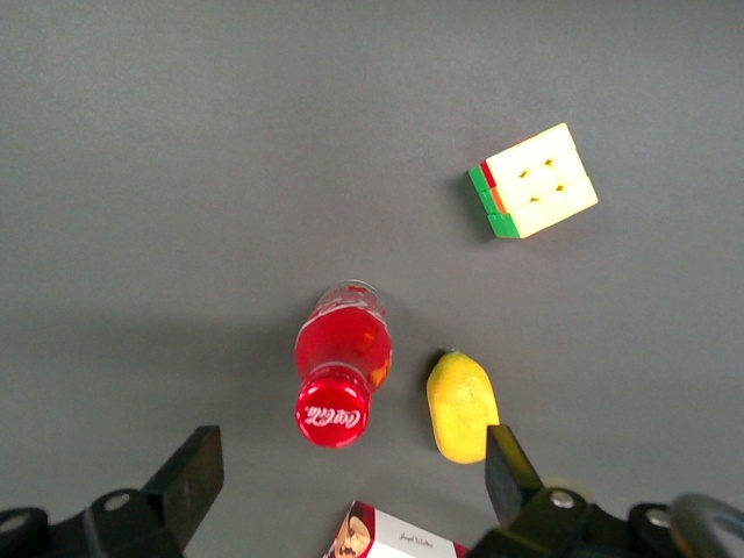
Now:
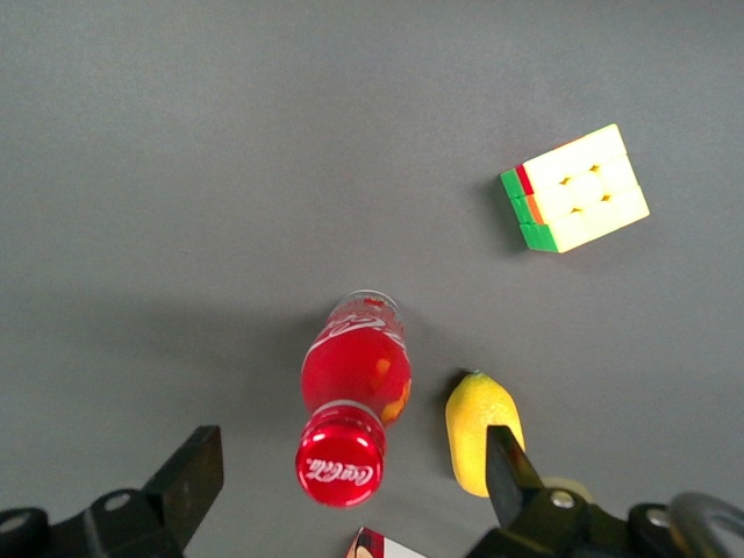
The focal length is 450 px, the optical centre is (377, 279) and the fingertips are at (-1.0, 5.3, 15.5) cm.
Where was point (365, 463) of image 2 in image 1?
[353, 408]
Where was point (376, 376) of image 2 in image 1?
[361, 344]
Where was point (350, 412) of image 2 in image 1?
[340, 369]
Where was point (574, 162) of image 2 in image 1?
[531, 157]
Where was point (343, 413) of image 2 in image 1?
[333, 370]
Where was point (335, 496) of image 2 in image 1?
[329, 438]
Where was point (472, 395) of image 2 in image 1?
[449, 371]
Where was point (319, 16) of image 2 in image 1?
[298, 31]
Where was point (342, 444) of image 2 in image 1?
[333, 393]
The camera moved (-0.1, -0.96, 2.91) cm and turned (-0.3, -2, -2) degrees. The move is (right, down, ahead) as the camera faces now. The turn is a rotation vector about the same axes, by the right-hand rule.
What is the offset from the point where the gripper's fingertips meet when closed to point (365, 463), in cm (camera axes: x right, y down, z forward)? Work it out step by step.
Same point in image 1: (353, 408)
Lens distortion: small
Without the rotation = (353, 408) rotated by (0.3, 2, 2) degrees = (364, 405)
Disparity in y = 405 - 463 = -58 px
Pixels from centre = 405 - 279 = 126 px
Depth = (focal length × move down - pixels from centre × move ahead) / disparity = (450 × (-0.96) - 126 × 2.91) / (-58) = (-432 - 366.66) / (-58) = -798.66 / (-58) = 13.8 cm
Right of the camera = (x - centre x) × depth / focal length = (365 - 377) × 13.8 / 450 = -0.4 cm
Down from the camera = (y - centre y) × depth / focal length = (463 - 279) × 13.8 / 450 = 5.6 cm
From the fingertips = (right, down, depth) - fingertips = (-0.4, 5.6, 13.8) - (-1.0, 5.3, 15.5) = (0.6, 0.3, -1.7) cm
Between the fingers? yes
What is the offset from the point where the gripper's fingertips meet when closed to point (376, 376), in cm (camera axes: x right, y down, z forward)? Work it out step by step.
Same point in image 1: (361, 344)
Lens distortion: small
Without the rotation = (361, 344) rotated by (0.3, 2, 2) degrees = (375, 341)
Disparity in y = 341 - 376 = -35 px
Pixels from centre = 341 - 279 = 62 px
Depth = (focal length × move down - pixels from centre × move ahead) / disparity = (450 × (-0.96) - 62 × 2.91) / (-35) = (-432 - 180.42) / (-35) = -612.42 / (-35) = 17.5 cm
Right of the camera = (x - centre x) × depth / focal length = (376 - 377) × 17.5 / 450 = 0.0 cm
Down from the camera = (y - centre y) × depth / focal length = (376 - 279) × 17.5 / 450 = 3.8 cm
From the fingertips = (right, down, depth) - fingertips = (0.0, 3.8, 17.5) - (-1.0, 5.3, 15.5) = (1.0, -1.5, 2.0) cm
Between the fingers? no
